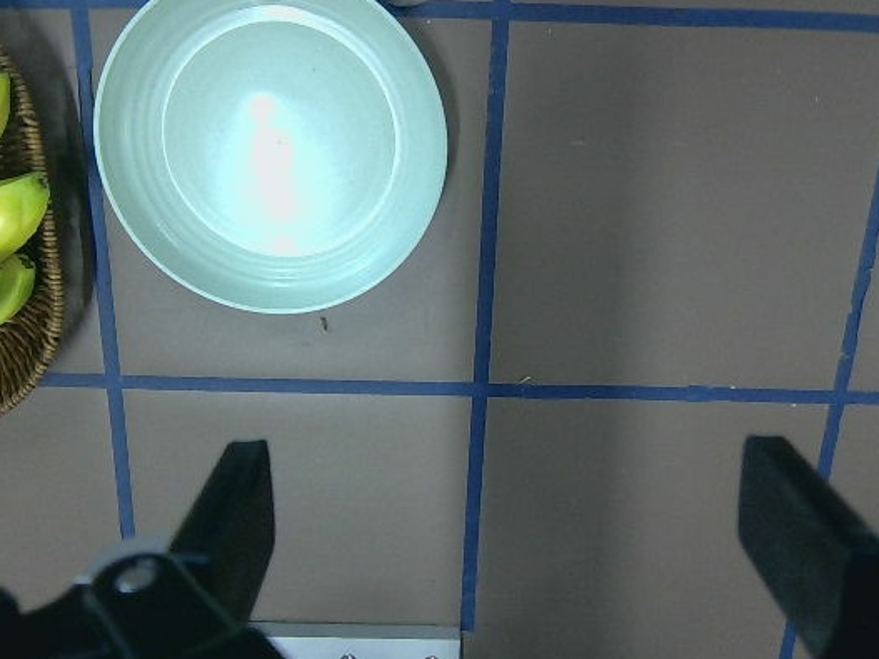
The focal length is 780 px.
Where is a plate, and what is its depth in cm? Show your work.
Location: (271, 125)
Edges: (142, 9), (398, 265)
Size in the image = sqrt((398 - 142)**2 + (265 - 9)**2) = 362 px
Physical size ~ 19.5 cm
Depth = focal length * physical size / size in the image = 780 * 19.5 / 362 = 42.0 cm
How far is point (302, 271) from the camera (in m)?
0.470
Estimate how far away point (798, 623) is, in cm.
12.1
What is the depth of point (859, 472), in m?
0.531
